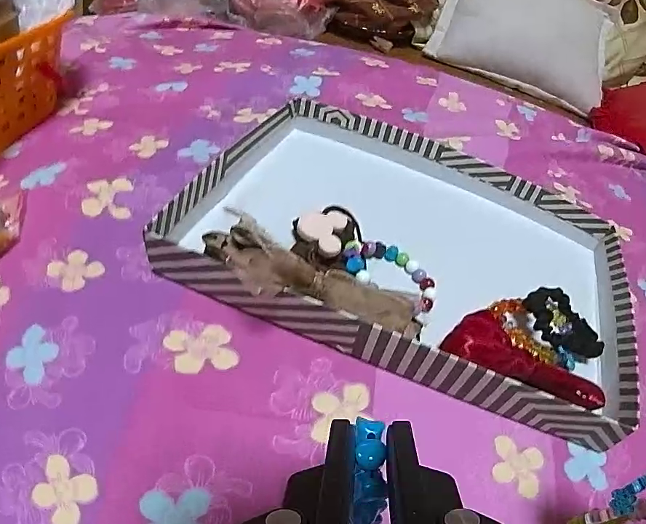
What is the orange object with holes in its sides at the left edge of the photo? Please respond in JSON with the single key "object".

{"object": "plastic basket"}

the burlap bow at pixel 285,272 further from lens than the spot at pixel 526,27
Reply YES or NO.

NO

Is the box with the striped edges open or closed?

The box is open, with its interior visible from above.

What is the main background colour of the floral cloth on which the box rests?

Pinkish purple

